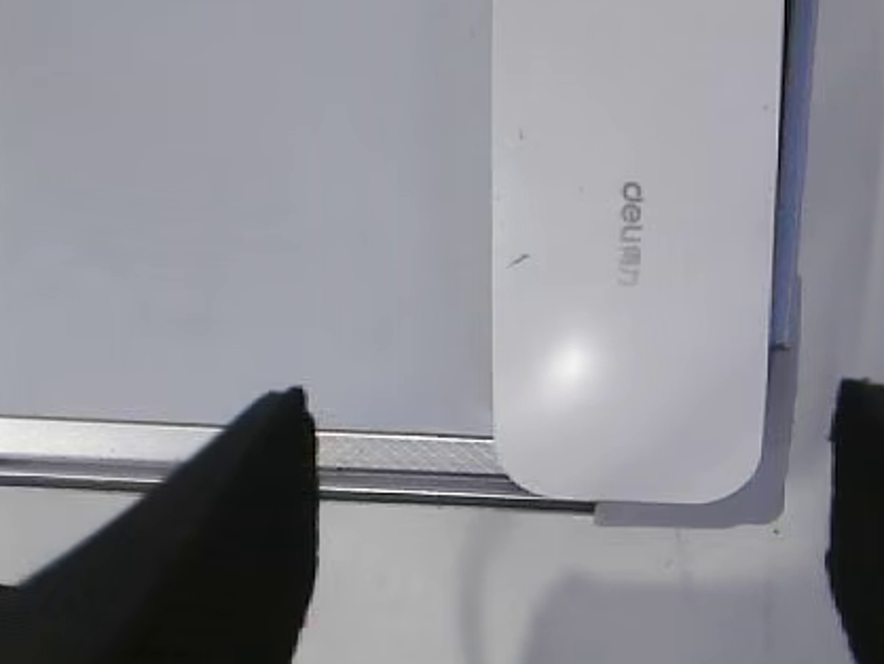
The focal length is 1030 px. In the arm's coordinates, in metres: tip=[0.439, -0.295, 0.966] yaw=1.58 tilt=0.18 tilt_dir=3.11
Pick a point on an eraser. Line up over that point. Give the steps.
Eraser: pixel (633, 210)
Where the gripper would land: (554, 234)
Gap right in the picture ≈ 0.016 m
Gap up in the picture ≈ 0.005 m
Picture right, in the arm's axes = (cos(yaw), sin(yaw)) = (cos(1.58), sin(1.58)) = (-0.009, 1.000)
Picture up, in the arm's axes = (-sin(yaw), cos(yaw)) = (-1.000, -0.009)
Move = gap right × picture right + gap up × picture up = 0.016 × (-0.009, 1.000) + 0.005 × (-1.000, -0.009) = (-0.005, 0.016) m
Goal = tip + move = (0.439, -0.295) + (-0.005, 0.016) = (0.434, -0.279) m
Length of the move = √((-0.005)² + 0.016²) = 0.017 m
Lined up already (within 0.02 m)? 0.017 < 0.02, so yes
